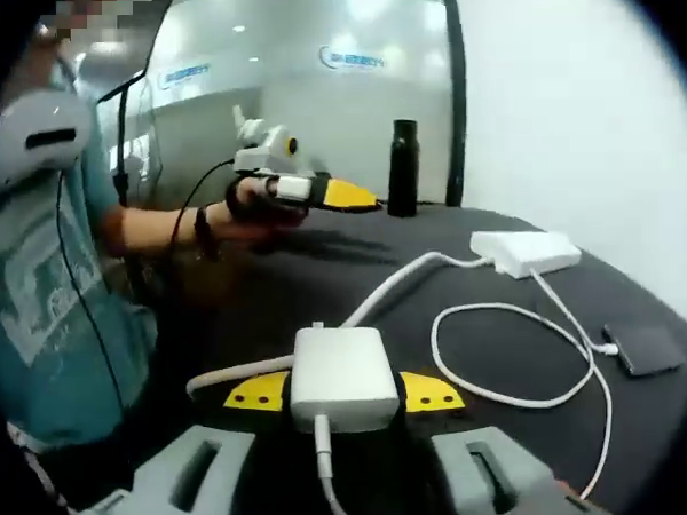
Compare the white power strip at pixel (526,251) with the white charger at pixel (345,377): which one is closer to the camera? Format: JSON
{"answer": "white charger"}
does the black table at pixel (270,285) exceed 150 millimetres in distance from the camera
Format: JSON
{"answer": true}
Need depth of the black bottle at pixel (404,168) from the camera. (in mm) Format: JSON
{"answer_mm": 477}
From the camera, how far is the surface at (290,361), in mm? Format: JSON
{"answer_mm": 125}
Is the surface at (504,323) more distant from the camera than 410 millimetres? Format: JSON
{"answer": false}
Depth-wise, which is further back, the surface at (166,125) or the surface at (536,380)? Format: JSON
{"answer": "surface at (166,125)"}
